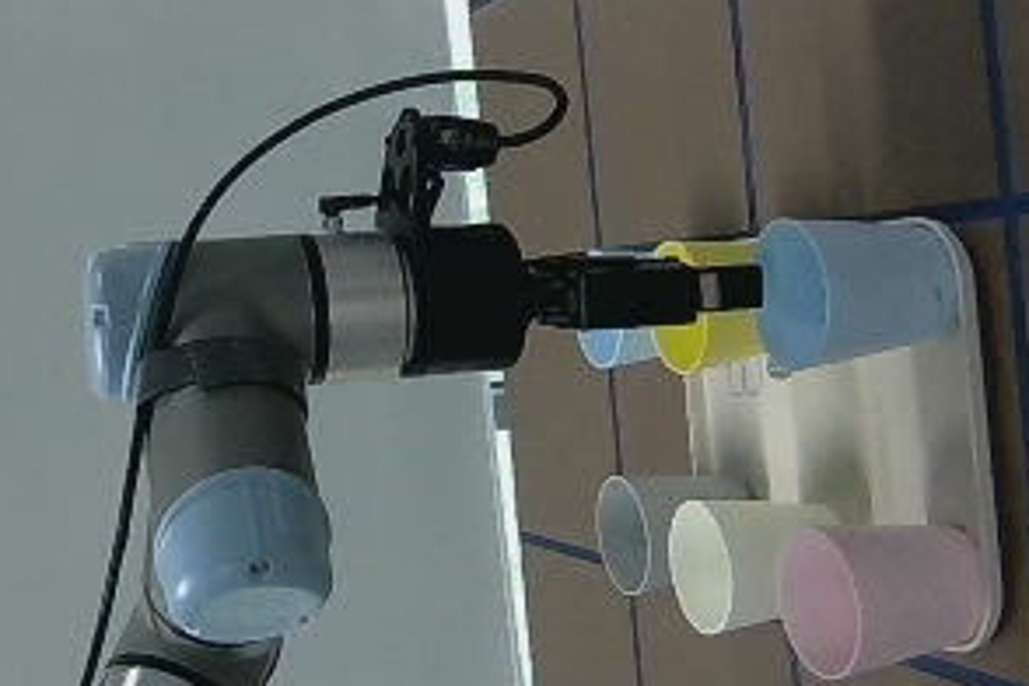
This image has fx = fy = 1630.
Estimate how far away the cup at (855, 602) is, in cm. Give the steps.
True size ≈ 10.0 cm
Edges: (782, 605), (989, 597)
Size in the image = √((989 − 782)² + (605 − 597)²) = 207 px
Depth = focal length × true size / size in the image = 1630 × 10.0 / 207 = 78.7 cm
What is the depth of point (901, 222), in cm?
81.8
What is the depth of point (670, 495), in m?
1.036
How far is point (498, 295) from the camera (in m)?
0.776
